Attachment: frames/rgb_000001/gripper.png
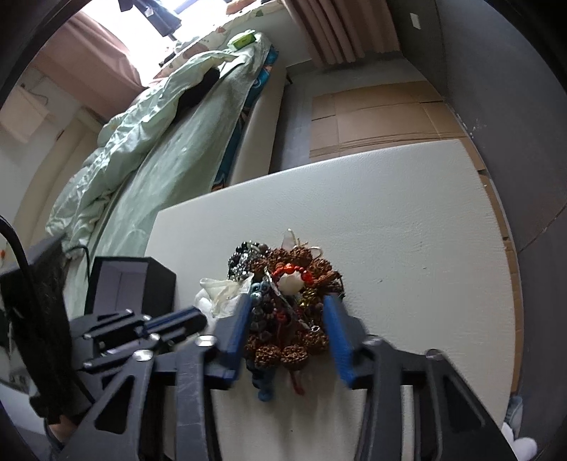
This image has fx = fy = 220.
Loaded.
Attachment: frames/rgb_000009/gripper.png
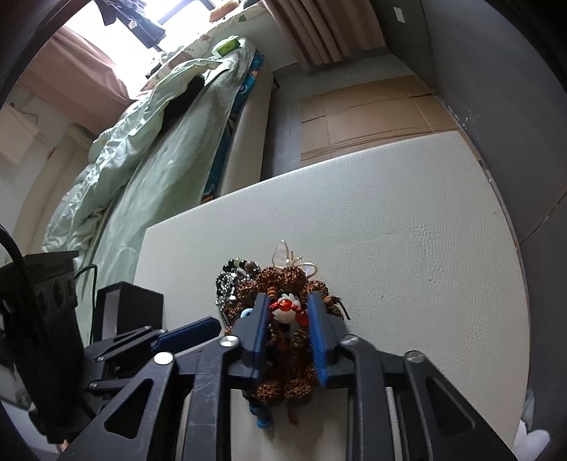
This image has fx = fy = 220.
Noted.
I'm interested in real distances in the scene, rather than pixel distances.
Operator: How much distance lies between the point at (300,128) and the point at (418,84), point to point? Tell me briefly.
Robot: Somewhere around 0.651 metres.
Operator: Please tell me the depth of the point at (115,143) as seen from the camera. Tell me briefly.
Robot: Looks like 0.778 metres.
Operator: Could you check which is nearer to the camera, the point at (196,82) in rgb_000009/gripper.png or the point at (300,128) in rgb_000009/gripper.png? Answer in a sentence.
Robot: I'd say the point at (196,82) in rgb_000009/gripper.png.
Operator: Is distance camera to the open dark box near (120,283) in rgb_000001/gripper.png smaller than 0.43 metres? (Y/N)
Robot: Y
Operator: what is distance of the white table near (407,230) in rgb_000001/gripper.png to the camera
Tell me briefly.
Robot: About 0.143 metres from the camera.
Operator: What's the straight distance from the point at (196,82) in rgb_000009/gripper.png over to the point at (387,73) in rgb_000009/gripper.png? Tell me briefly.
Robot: Roughly 0.974 metres.
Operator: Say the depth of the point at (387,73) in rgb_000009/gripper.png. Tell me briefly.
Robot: Around 0.822 metres.
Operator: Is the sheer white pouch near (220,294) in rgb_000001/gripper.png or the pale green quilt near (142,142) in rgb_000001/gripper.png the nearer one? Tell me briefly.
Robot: the sheer white pouch
